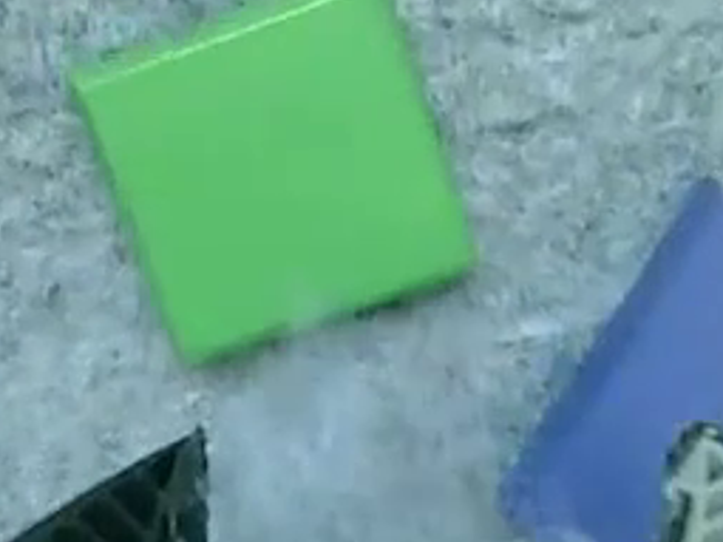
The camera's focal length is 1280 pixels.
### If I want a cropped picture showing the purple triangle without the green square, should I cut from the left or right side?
left

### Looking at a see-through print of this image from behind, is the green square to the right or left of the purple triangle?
right

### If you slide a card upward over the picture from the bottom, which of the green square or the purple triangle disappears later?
the green square

